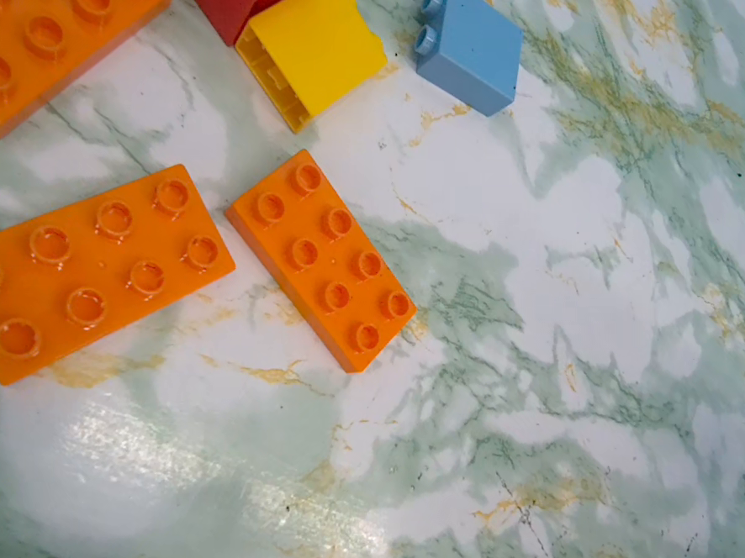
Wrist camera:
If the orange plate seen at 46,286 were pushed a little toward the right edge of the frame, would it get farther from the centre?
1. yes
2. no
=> 2
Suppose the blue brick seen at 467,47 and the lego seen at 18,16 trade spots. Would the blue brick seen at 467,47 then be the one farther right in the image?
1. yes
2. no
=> 2
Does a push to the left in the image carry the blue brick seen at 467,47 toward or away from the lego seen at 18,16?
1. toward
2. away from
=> 1
